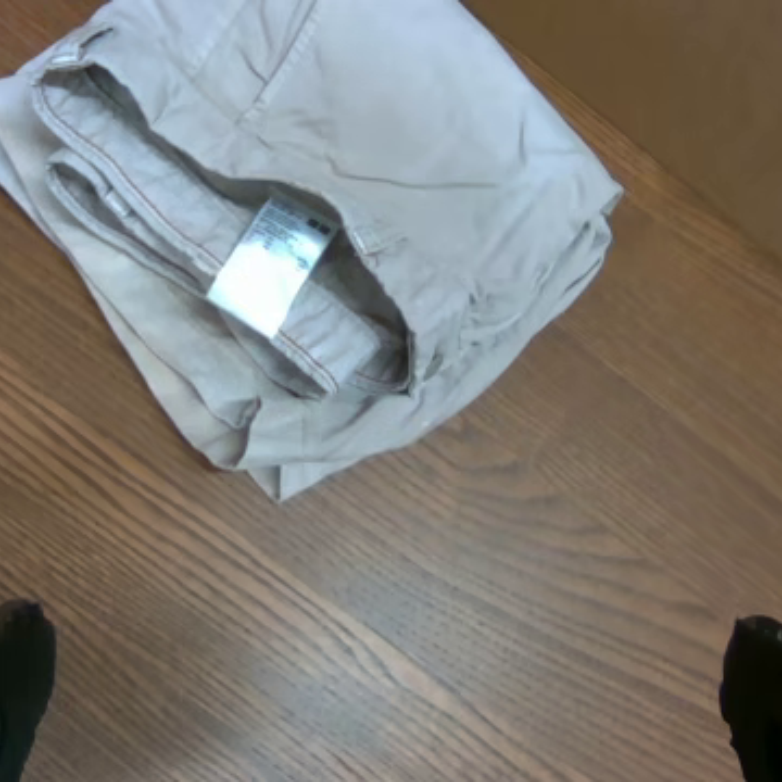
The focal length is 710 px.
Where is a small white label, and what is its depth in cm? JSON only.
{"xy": [268, 266], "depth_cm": 33.4}
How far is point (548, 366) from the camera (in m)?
0.42
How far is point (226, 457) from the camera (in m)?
0.33
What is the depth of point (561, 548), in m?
0.39
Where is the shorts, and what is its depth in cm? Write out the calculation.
Location: (392, 155)
Edges: (113, 331), (489, 37)
Apparent size = √((489 − 113)² + (331 − 37)²) = 477 px
Real size ≈ 25.6 cm
Distance = focal length × real size ÷ apparent size = 710 × 25.6 ÷ 477 = 38.1 cm
